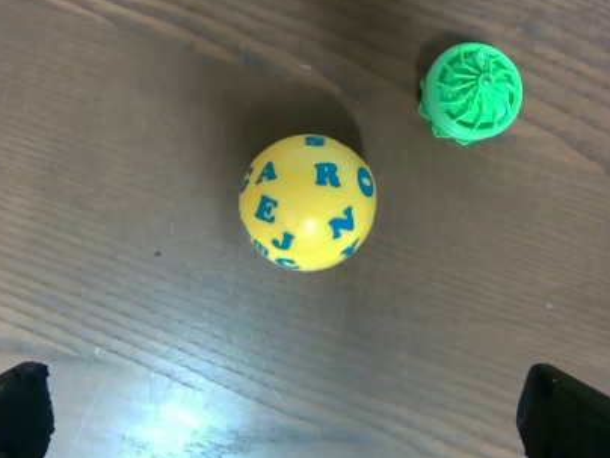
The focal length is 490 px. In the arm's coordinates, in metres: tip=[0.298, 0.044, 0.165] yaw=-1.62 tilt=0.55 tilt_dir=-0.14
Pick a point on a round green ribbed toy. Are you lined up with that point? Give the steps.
Round green ribbed toy: pixel (471, 103)
Where the gripper would land: (258, 306)
Gap right in the image ~ 0.109 m
Gap up in the image ~ 0.108 m
Image right, in the arm's axes = (cos(yaw), sin(yaw)) = (cos(-1.62), sin(-1.62)) = (-0.049, -0.999)
Image up, in the arm's axes = (-sin(yaw), cos(yaw)) = (0.999, -0.049)
Move = gap right * image right + gap up * image up = 0.109 * (-0.049, -0.999) + 0.108 * (0.999, -0.049) = (0.103, -0.114) m
Goal = tip + move = (0.298, 0.044) + (0.103, -0.114) = (0.401, -0.070) m
Distance to move = sqrt(0.103**2 + (-0.114)**2) = 0.154 m
Lined up (within 0.02 m)? 0.154 >= 0.02, so no
